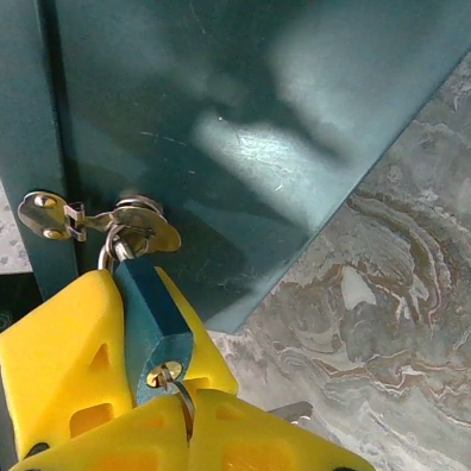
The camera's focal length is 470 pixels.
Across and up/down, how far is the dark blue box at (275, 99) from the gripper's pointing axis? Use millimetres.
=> Right: 17 millimetres / up: 59 millimetres.
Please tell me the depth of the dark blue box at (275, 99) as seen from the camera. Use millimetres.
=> 89 millimetres.
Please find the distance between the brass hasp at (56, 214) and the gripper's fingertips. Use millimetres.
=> 57 millimetres.
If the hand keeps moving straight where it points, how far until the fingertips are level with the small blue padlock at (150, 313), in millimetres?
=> 12 millimetres.
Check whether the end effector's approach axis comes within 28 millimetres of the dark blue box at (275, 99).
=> No.
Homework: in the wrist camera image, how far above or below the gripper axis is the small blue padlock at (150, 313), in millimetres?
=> Up: 17 millimetres.
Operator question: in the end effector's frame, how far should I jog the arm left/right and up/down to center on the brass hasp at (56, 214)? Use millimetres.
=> Left: 32 millimetres / up: 28 millimetres.
